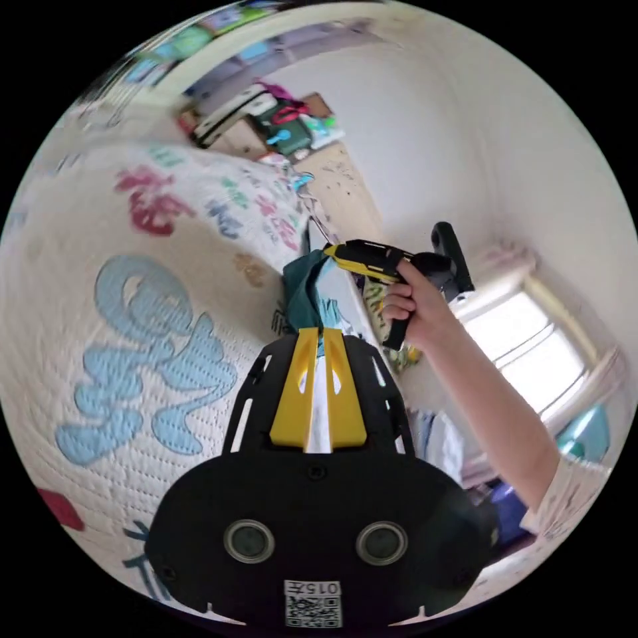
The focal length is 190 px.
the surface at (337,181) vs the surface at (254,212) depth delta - 1.68 metres.
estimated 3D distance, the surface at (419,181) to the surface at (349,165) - 1.19 metres.
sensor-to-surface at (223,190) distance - 0.45 metres.
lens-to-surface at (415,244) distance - 3.02 metres.
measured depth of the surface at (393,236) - 2.93 metres.
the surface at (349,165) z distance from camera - 2.14 metres.
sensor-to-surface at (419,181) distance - 2.24 metres.
